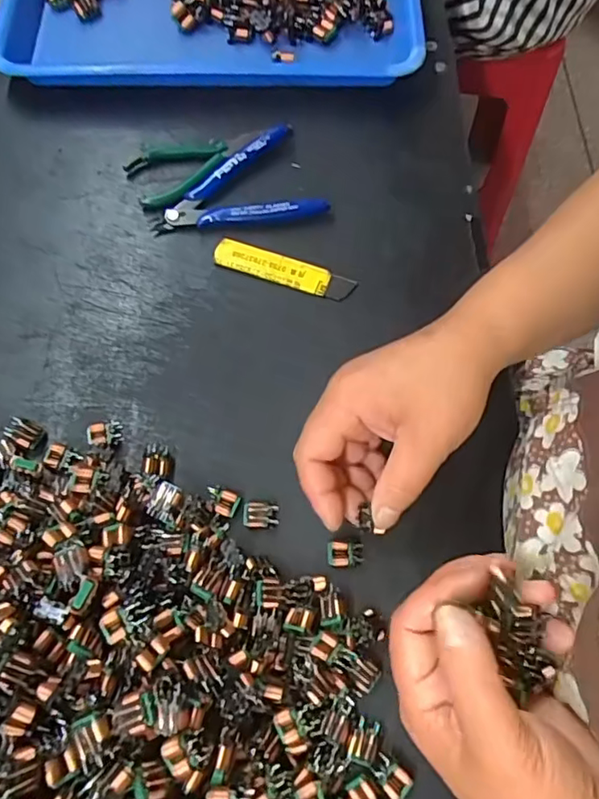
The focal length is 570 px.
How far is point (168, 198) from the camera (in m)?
0.407
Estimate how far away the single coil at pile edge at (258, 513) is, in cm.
32.4
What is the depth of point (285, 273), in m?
0.381
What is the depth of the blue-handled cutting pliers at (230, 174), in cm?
40.4
